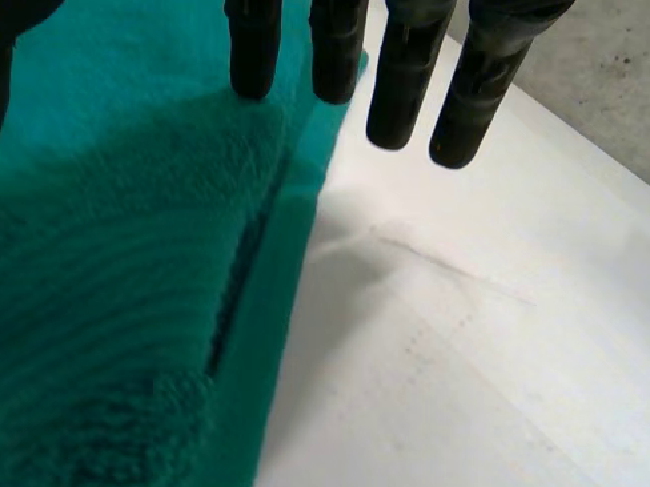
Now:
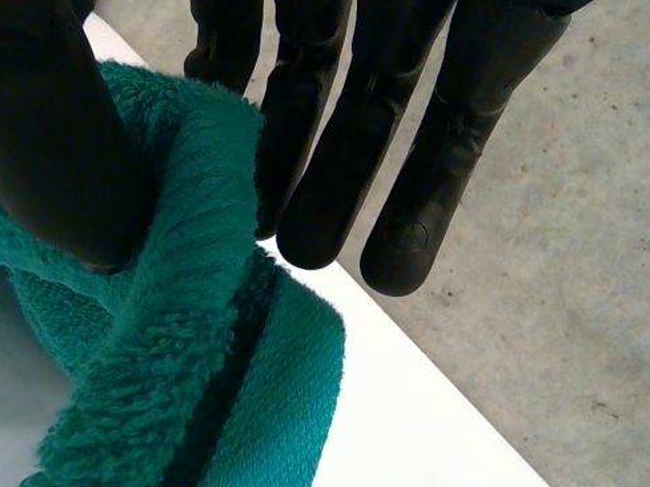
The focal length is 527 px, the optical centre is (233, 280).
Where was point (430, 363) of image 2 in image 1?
[600, 151]
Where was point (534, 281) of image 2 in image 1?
out of view
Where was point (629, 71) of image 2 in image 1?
out of view
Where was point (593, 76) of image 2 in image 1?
out of view
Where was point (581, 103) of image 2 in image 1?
out of view
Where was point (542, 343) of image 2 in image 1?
out of view
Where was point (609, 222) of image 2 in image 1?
out of view
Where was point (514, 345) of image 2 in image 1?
out of view
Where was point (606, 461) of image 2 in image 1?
out of view
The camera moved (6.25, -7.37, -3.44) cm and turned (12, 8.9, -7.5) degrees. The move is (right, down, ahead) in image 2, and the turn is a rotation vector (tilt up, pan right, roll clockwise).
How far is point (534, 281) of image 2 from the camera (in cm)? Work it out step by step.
Match in image 1: out of view, so can't triangulate
Depth ~ 61.4 cm
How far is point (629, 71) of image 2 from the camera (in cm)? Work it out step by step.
Match in image 1: out of view, so can't triangulate
Depth ~ 55.3 cm
